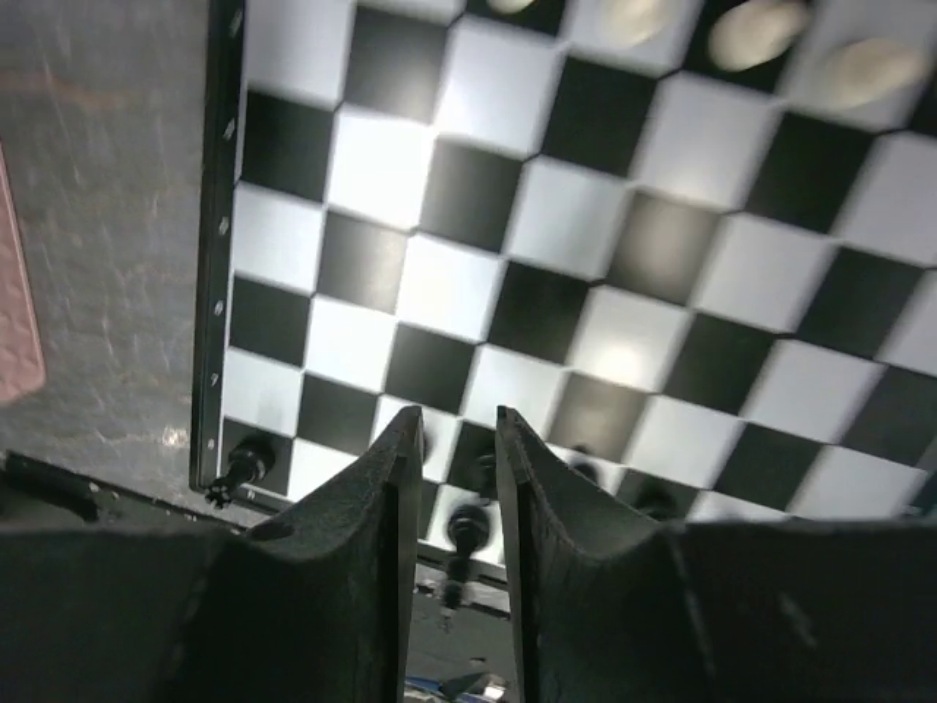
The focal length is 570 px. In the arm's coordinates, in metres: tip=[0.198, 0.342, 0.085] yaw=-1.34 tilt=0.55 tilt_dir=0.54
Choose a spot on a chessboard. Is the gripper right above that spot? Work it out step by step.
Chessboard: pixel (639, 245)
Spot straight below the gripper: (487, 347)
Gap right in the image: about 0.048 m
Gap up in the image: about 0.038 m
Image right, in the arm's axes = (cos(yaw), sin(yaw)) = (cos(-1.34), sin(-1.34)) = (0.229, -0.973)
Image up, in the arm's axes = (-sin(yaw), cos(yaw)) = (0.973, 0.229)
Move = gap right * image right + gap up * image up = 0.048 * (0.229, -0.973) + 0.038 * (0.973, 0.229) = (0.048, -0.038) m
New position = tip + move = (0.198, 0.342) + (0.048, -0.038) = (0.246, 0.304) m
Distance to move = sqrt(0.048^2 + (-0.038)^2) = 0.061 m
Lined up (within 0.02 m)? 0.061 >= 0.02, so no
